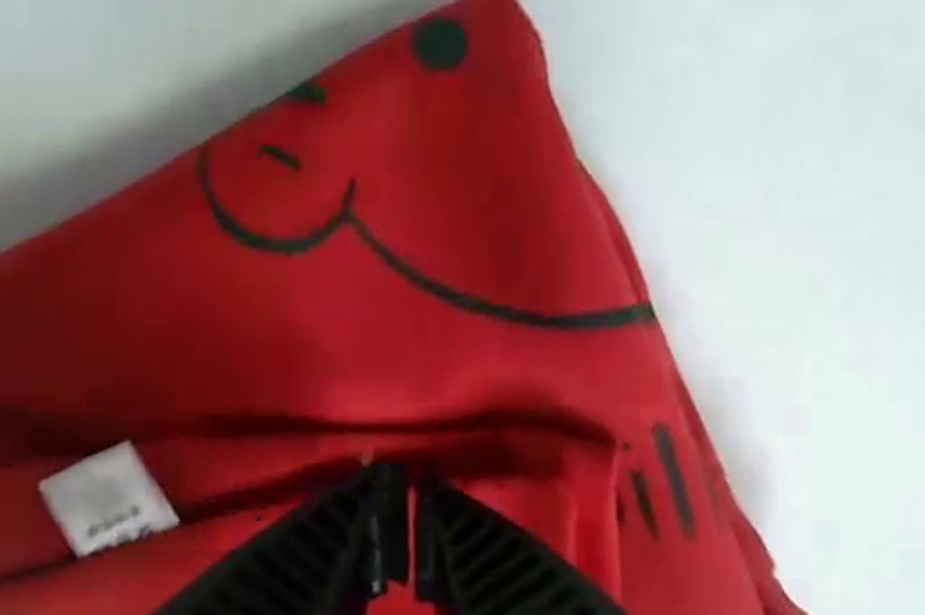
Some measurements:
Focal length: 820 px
Side to side, the width of the white label at pixel (109, 500) is about 1.8 cm.
